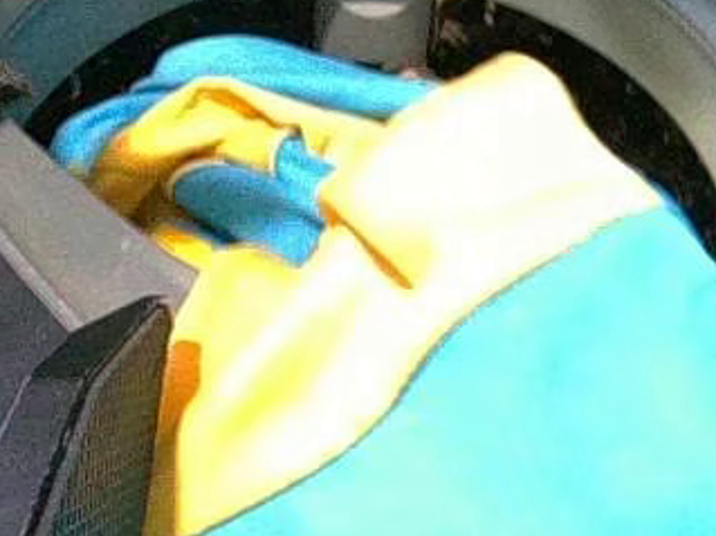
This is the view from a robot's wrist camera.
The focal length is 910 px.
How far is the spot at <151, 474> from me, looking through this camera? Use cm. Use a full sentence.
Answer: Judging by eye, the spot at <151, 474> is 11.0 centimeters from the camera.
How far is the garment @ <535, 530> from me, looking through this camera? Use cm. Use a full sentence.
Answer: Judging by eye, the garment @ <535, 530> is 10.8 centimeters from the camera.
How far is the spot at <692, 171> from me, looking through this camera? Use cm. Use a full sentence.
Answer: Judging by eye, the spot at <692, 171> is 42.2 centimeters from the camera.
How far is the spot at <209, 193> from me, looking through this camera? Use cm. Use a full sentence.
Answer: Judging by eye, the spot at <209, 193> is 29.6 centimeters from the camera.
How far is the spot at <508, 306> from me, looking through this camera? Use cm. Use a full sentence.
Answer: Judging by eye, the spot at <508, 306> is 11.9 centimeters from the camera.
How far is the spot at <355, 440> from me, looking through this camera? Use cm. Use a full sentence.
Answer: Judging by eye, the spot at <355, 440> is 11.0 centimeters from the camera.
